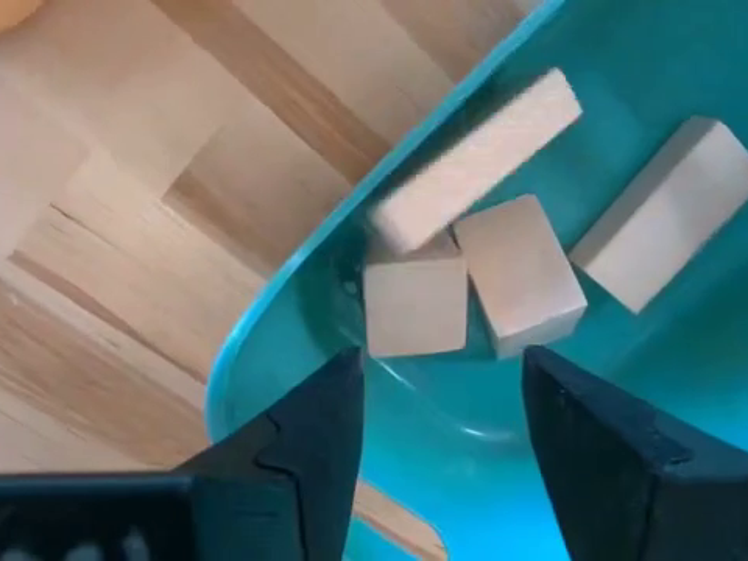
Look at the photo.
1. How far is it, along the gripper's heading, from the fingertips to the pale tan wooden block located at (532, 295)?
~5 cm
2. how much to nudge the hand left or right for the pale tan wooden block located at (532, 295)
3 cm right
